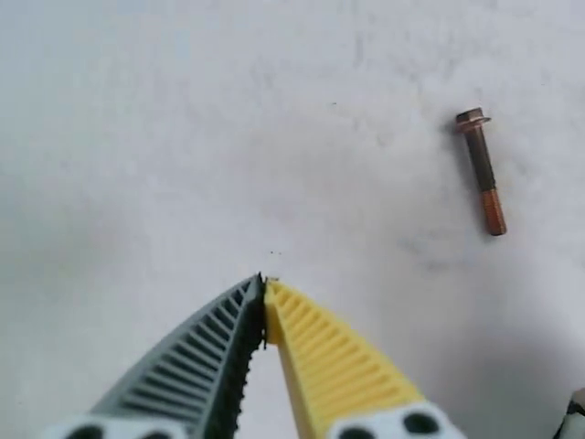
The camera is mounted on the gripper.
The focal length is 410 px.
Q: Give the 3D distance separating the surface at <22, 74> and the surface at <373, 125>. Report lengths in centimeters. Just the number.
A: 20.9
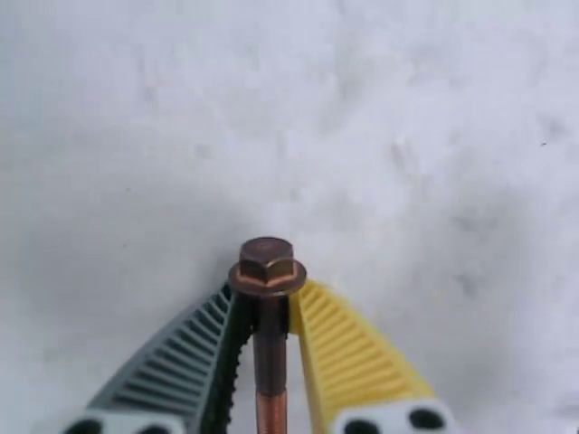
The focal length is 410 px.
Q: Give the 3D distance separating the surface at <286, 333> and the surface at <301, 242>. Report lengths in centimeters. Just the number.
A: 3.1
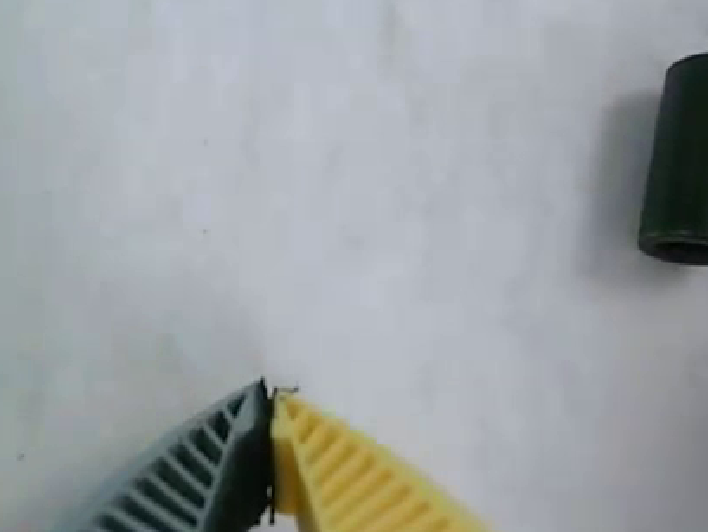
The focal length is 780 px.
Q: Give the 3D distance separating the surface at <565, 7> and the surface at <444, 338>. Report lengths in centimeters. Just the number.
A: 7.1
